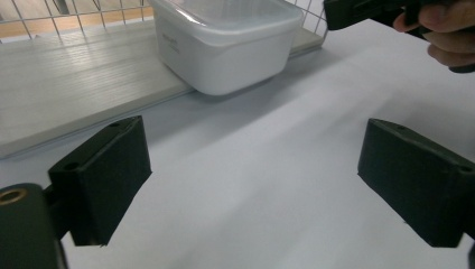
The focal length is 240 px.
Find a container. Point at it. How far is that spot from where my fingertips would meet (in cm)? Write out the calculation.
Where the fingertips would meet: at (259, 148), depth ≈ 11.2 cm
Container: at (226, 38), depth ≈ 18.4 cm
Ahead = object depth - fingertip depth = 18.4 - 11.2 = 7.2 cm
Right of the fingertips ≈ -1.8 cm
Down from the fingertips ≈ -7.9 cm
Distance = sqrt(ahead^2 + right^2 + down^2) = sqrt(7.2^2 + (-1.8)^2 + (-7.9)^2) = 10.8 cm
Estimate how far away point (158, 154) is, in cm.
18.9
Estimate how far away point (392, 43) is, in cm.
43.9
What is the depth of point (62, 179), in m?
0.06
